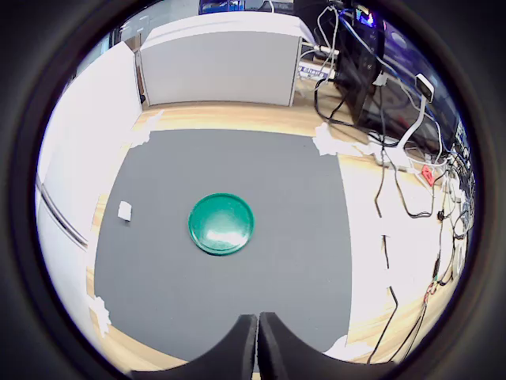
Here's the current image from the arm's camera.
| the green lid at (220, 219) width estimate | 8 cm |
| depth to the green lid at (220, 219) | 29 cm |
